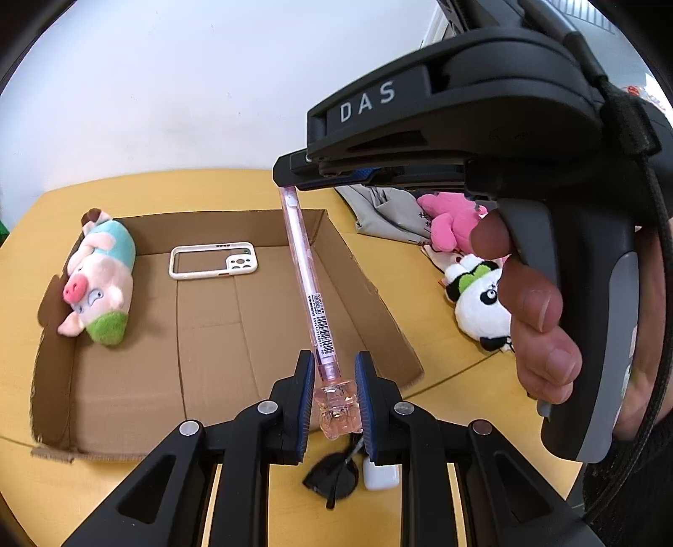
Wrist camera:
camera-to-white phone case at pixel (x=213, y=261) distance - 40.8 centimetres.
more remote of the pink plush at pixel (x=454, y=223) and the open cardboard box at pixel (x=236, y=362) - The pink plush.
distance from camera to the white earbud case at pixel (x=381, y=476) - 23.3 centimetres.
